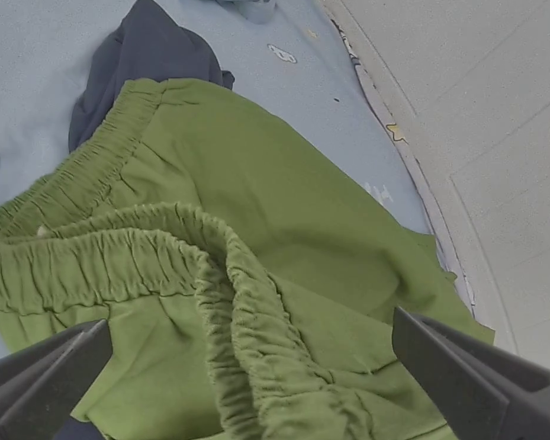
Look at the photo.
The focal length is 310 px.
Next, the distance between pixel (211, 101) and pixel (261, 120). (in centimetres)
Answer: ~4.0 centimetres
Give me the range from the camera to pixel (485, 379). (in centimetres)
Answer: ~6.0 centimetres
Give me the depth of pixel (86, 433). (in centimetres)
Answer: ~11.8 centimetres
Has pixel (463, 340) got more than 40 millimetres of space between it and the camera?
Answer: yes
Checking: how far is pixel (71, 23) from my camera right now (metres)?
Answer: ~0.223 metres
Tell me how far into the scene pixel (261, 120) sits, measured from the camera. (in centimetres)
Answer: ~21.8 centimetres
